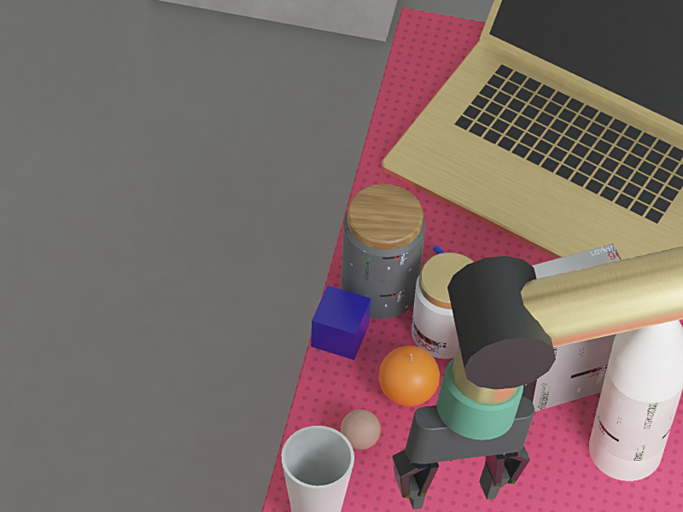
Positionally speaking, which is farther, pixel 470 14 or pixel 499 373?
pixel 470 14

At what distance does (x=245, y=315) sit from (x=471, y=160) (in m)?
0.77

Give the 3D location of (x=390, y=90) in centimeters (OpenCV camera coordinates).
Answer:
(5.8, -19.6, 237.7)

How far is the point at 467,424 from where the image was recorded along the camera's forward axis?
5.735 feet

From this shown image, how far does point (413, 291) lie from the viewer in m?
2.16

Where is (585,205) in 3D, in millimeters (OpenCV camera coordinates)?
(274, -57, 2267)

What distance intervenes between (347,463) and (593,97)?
620mm

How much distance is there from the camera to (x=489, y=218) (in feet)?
7.39

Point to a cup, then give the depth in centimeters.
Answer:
[317, 467], 202.4 centimeters

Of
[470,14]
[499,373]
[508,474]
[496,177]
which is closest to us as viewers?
[499,373]

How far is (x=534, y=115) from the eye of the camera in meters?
2.34

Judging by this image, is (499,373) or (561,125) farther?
(561,125)

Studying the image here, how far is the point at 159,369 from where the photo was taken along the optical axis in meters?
2.93

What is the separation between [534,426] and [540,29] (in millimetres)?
522

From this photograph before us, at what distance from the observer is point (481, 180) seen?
7.495ft

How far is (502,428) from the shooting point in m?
1.76

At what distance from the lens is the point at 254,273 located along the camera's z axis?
303.5 cm

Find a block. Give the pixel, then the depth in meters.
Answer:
[341, 322], 2.117 meters

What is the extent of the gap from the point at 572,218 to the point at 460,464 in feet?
1.12
